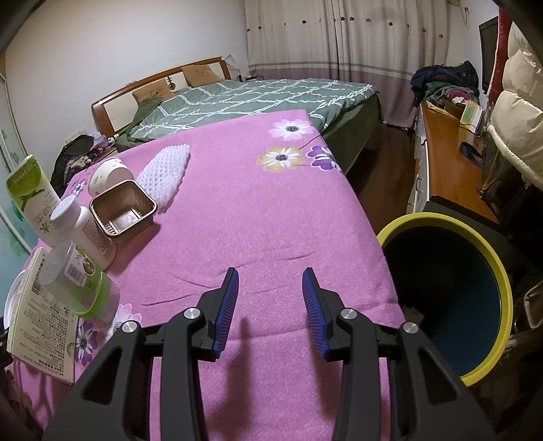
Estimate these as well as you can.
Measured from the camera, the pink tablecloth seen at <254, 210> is 0.21 meters away.
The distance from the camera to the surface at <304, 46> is 2.17 meters.
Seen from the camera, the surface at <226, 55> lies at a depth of 2.38 meters.
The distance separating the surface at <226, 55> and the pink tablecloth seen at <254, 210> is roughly 3.33 meters.
